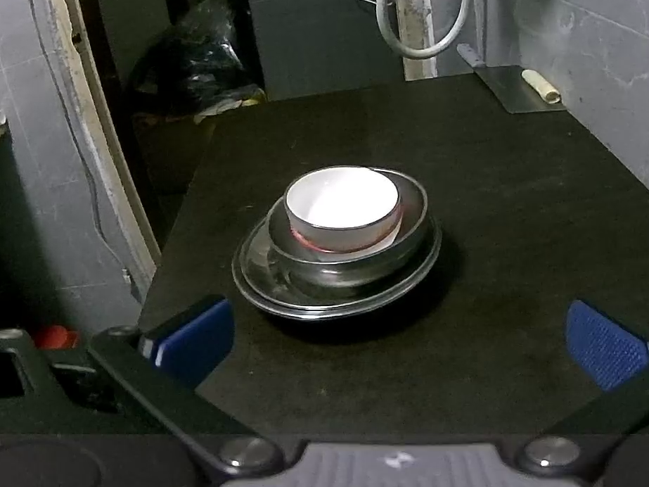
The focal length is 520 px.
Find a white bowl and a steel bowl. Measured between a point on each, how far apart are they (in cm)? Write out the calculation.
White bowl: pixel (344, 207), depth ≈ 37.9 cm
Steel bowl: pixel (321, 268), depth ≈ 35.4 cm
Gap across the image ≈ 4.3 cm
Depth gap = 37.9 - 35.4 = 2.5 cm
Distance = sqrt(gap across the image^2 + depth gap^2) = sqrt(4.3^2 + 2.5^2) = 5.0 cm
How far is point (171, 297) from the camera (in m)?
0.410
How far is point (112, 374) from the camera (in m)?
0.067
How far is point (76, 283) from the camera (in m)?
1.152
